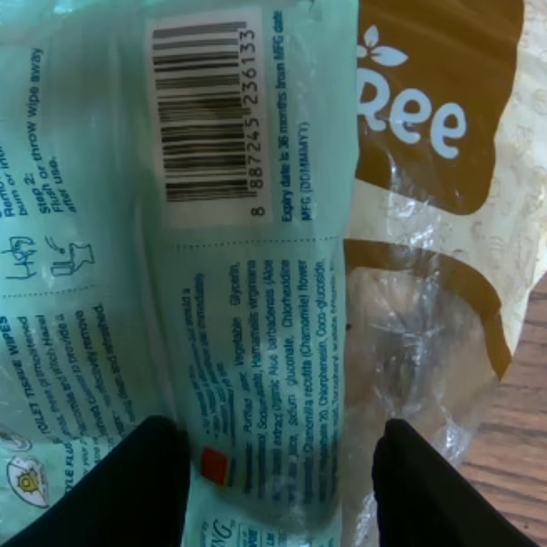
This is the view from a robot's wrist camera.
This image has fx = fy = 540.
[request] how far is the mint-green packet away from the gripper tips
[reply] 6.1cm
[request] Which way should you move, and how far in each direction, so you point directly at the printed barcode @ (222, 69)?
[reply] left: 0.5cm and up: 6.3cm
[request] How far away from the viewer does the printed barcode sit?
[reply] 7.2cm
